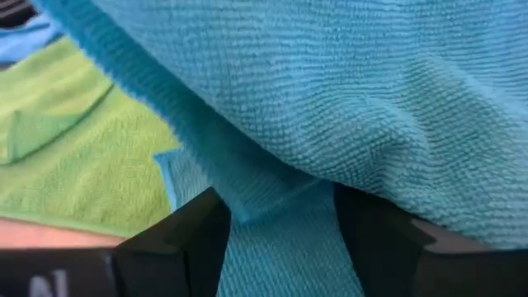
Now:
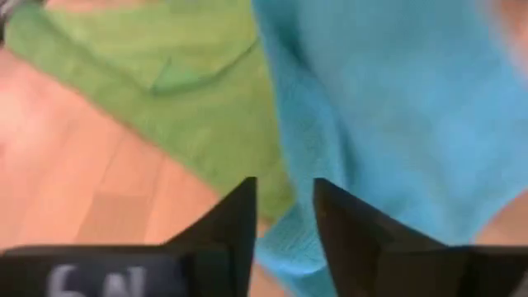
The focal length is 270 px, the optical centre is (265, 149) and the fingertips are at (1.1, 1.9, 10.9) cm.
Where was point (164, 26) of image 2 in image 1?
[20, 88]
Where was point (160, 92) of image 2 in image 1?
[21, 158]
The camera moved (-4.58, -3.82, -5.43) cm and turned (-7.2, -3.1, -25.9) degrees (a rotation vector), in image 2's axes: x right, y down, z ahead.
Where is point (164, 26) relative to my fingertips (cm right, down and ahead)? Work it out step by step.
In image 1: (20, 88)
Lens distortion: small
With the camera's turn undone = (20, 88) rotated by (7.2, 3.1, 25.9) degrees = (90, -46)
Parallax in x = 90 - 164 = -74 px
Pixels from centre = 90 - 265 = -175 px
Depth = (focal length × move right - pixels from centre × move ahead) / parallax = (270 × (-4.58) - (-175) × (-5.43)) / (-74) = (-1236.6 - 950.25) / (-74) = -2186.85 / (-74) = 29.6 cm
Right of the camera ≈ -11.2 cm
Down from the camera ≈ -13.6 cm
From the fingertips = (right, down, depth) - fingertips = (-11.2, -13.6, 29.6) - (1.1, 1.9, 10.9) = (-12.3, -15.5, 18.7) cm
Is that point where the fingertips would close? no
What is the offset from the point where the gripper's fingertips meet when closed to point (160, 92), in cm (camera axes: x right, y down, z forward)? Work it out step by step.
In image 1: (21, 158)
Lens distortion: small
With the camera's turn undone = (21, 158) rotated by (7.2, 3.1, 25.9) degrees = (67, 23)
Parallax in x = 67 - 160 = -93 px
Pixels from centre = 67 - 265 = -198 px
Depth = (focal length × move right - pixels from centre × move ahead) / parallax = (270 × (-4.58) - (-198) × (-5.43)) / (-93) = (-1236.6 - 1075.14) / (-93) = -2311.74 / (-93) = 24.9 cm
Right of the camera = (x - centre x) × depth / focal length = (160 - 265) × 24.9 / 270 = -9.7 cm
Down from the camera = (y - centre y) × depth / focal length = (92 - 149) × 24.9 / 270 = -5.3 cm
From the fingertips = (right, down, depth) - fingertips = (-9.7, -5.3, 24.9) - (1.1, 1.9, 10.9) = (-10.8, -7.2, 14.0) cm
Is that point where the fingertips would close? no
